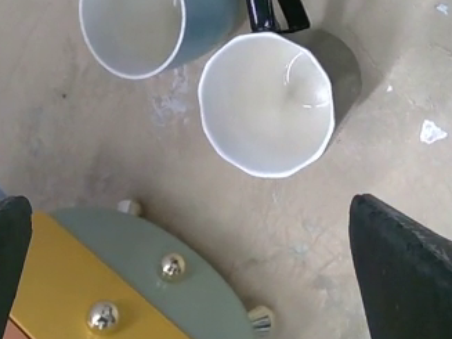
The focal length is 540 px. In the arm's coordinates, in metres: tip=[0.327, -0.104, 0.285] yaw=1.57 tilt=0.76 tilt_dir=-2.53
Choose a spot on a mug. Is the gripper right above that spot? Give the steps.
Mug: at (158, 6)
Going straight down, the gripper lands at: (386, 73)
Offset right in the image ≈ -0.165 m
Offset up in the image ≈ 0.045 m
Image right, in the arm's axes = (cos(yaw), sin(yaw)) = (cos(1.57), sin(1.57)) = (0.001, 1.000)
Image up, in the arm's axes = (-sin(yaw), cos(yaw)) = (-1.000, 0.001)
Move = offset right × image right + offset up × image up = -0.165 × (0.001, 1.000) + 0.045 × (-1.000, 0.001) = (-0.045, -0.165) m
Goal = tip + move = (0.327, -0.104) + (-0.045, -0.165) = (0.282, -0.269) m
Distance to move = √((-0.045)² + (-0.165)²) = 0.171 m
Lined up (within 0.02 m)? 0.171 ≥ 0.02, so no
